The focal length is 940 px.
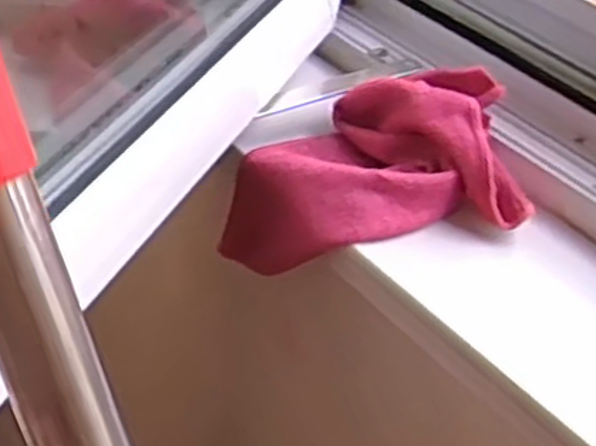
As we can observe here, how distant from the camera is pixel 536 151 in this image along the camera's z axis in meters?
0.595

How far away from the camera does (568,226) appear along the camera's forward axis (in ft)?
1.874

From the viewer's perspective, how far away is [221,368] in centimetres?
72.8

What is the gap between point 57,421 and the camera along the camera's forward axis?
20.3cm

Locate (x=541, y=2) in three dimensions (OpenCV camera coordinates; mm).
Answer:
(153, -143, 633)

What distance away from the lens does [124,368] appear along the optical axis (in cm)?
80.5

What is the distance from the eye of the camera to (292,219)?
0.543 m

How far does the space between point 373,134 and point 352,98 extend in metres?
0.027

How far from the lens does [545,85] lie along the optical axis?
627 millimetres

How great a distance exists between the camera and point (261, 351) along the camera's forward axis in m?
0.690

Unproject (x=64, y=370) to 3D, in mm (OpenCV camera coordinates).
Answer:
(-51, 32, 201)

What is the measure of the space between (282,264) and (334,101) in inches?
4.49

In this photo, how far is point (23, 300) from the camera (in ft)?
0.630

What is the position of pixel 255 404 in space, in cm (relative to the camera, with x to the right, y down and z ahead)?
(-3.4, 13.5, 71.3)
